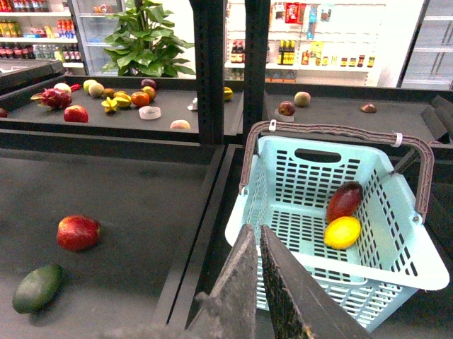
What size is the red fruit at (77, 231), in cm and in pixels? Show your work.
Real span ≈ 7.9 cm
Endpoints: (76, 251), (79, 215)
Span in pixels = √((79 − 76)² + (251 − 215)²) = 36 px
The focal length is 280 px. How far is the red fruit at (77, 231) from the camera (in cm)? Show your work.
Distance = focal length × real span ÷ span in pixels = 280 × 7.9 ÷ 36 = 61.4 cm
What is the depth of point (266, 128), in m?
0.471
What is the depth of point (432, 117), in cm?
122.7
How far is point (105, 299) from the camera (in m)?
0.520
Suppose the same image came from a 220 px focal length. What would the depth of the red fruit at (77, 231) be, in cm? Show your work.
Distance = focal length × real span ÷ span in pixels = 220 × 7.9 ÷ 36 = 48.3 cm
